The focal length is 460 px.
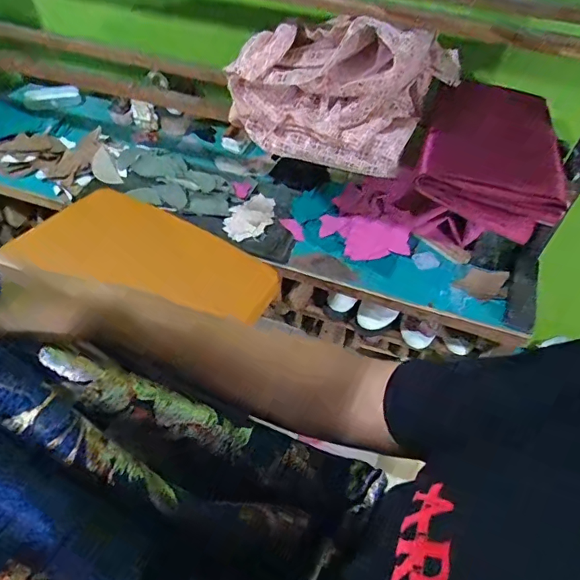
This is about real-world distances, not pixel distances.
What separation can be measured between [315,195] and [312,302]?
0.915ft

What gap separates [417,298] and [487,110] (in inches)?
15.36

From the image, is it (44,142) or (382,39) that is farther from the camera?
(44,142)

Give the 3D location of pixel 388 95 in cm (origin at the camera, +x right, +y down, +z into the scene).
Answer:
(16.9, -33.6, 79.3)

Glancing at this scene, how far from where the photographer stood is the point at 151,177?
3.677ft

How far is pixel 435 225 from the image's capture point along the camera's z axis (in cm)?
103.3

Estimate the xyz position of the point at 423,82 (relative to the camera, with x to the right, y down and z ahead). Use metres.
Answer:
(0.248, -0.386, 0.857)

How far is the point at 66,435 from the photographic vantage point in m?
0.20

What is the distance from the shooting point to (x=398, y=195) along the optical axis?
1036 millimetres

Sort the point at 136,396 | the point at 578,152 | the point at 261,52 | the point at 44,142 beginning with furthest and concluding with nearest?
1. the point at 44,142
2. the point at 578,152
3. the point at 261,52
4. the point at 136,396

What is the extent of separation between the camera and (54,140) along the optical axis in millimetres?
1206

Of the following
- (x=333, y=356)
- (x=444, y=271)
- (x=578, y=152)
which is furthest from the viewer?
(x=444, y=271)

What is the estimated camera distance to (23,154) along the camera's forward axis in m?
1.09

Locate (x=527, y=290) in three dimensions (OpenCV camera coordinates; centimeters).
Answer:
(48.5, 0.1, 94.6)

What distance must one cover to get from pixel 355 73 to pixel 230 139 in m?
0.55

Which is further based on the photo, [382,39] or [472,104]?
[472,104]

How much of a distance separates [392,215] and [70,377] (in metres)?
0.92

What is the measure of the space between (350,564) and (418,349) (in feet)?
2.90

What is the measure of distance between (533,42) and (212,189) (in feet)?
2.23

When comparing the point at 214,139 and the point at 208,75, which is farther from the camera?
the point at 214,139

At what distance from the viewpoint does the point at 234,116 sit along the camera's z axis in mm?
823

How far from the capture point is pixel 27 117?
1.27 metres

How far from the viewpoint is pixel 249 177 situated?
3.787ft
